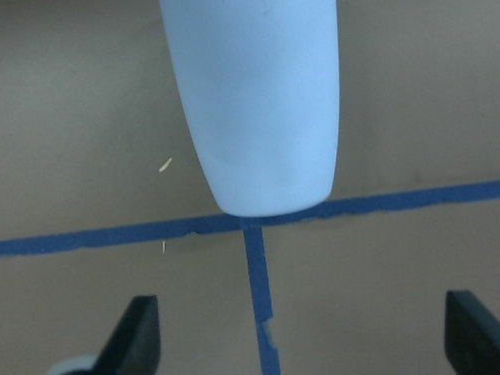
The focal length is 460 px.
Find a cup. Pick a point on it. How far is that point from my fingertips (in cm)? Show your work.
Where the fingertips would meet: pixel (299, 303), depth ≈ 16.0 cm
Cup: pixel (248, 8), depth ≈ 17.0 cm
Forward = object depth − fingertip depth = 17.0 − 16.0 = 1.0 cm
Right of the fingertips ≈ -1.8 cm
Down from the fingertips ≈ -10.5 cm
Total distance = √(forward² + right² + down²) = √(1.0² + (-1.8)² + (-10.5)²) = 10.7 cm
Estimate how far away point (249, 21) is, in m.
0.172
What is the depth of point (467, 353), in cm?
12.9
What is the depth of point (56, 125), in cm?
24.3
